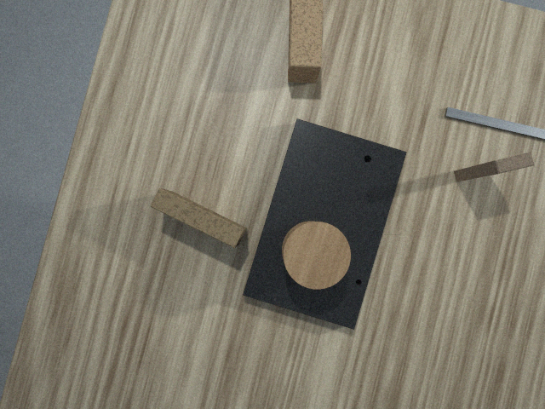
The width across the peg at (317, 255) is 48 millimeters.
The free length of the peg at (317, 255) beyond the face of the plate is 45 millimeters.
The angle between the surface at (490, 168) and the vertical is 0°.
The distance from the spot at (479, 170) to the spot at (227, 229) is 199 millimeters.
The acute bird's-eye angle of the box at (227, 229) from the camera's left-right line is 26°.
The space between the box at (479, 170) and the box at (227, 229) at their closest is 187 millimeters.
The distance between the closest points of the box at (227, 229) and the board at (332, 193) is 14 millimeters.
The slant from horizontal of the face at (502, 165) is 1°.
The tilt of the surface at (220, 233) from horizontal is 0°.
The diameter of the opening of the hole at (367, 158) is 6 millimeters.
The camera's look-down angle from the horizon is 88°.
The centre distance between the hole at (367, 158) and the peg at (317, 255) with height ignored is 90 millimeters.
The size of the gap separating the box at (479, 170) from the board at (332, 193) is 48 millimeters.
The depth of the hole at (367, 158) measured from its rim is 11 millimeters.
